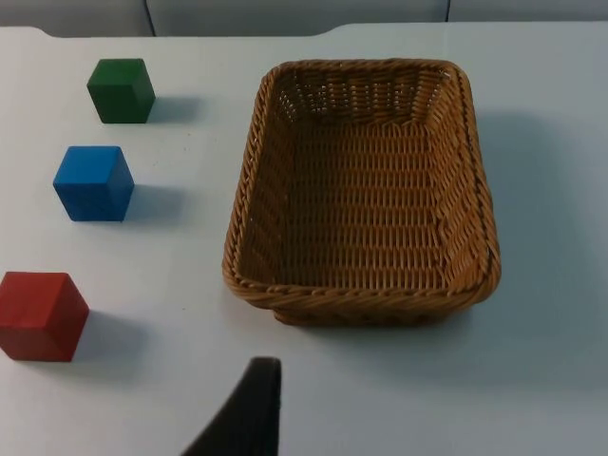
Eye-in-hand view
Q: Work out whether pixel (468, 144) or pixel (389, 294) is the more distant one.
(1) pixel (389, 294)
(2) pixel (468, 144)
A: 2
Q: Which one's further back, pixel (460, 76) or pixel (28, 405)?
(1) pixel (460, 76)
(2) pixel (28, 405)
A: 1
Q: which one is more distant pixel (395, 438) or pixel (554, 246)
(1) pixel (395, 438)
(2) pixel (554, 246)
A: 2
